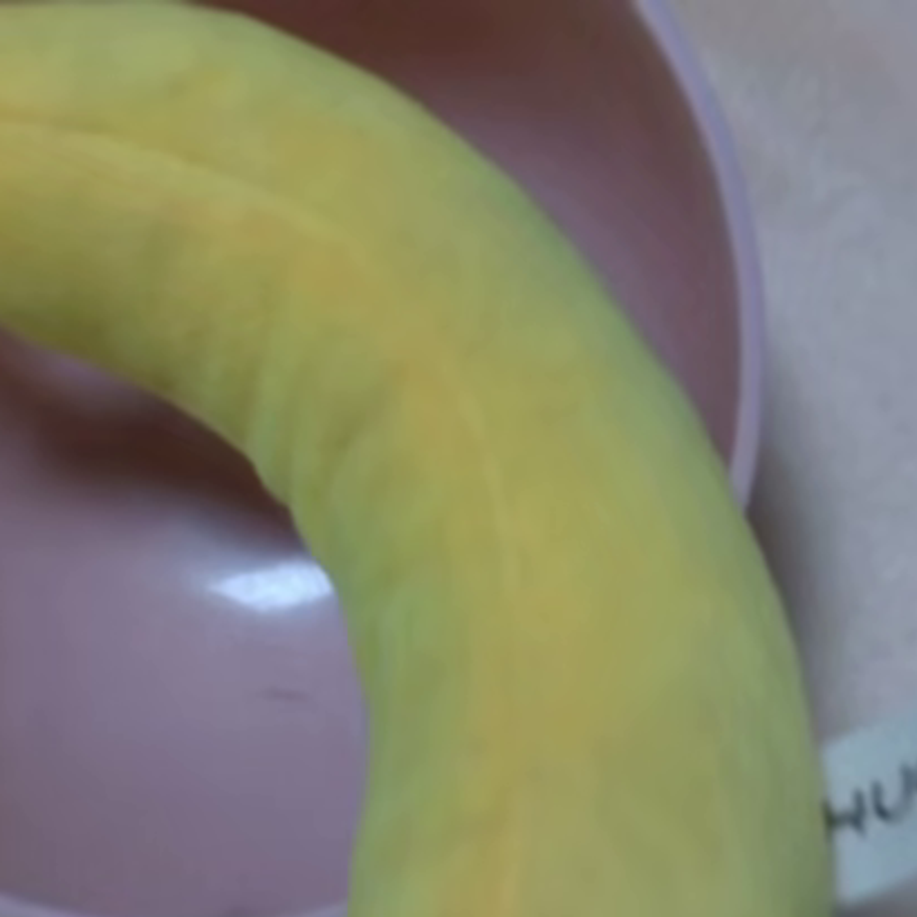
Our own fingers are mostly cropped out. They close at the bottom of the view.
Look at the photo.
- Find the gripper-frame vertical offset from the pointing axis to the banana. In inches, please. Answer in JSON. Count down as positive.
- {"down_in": -2.0}
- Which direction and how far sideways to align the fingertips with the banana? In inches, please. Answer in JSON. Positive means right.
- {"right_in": -1.2}
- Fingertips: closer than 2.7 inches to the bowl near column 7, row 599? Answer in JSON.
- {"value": false}
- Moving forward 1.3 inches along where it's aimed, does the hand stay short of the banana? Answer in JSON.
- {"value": true}
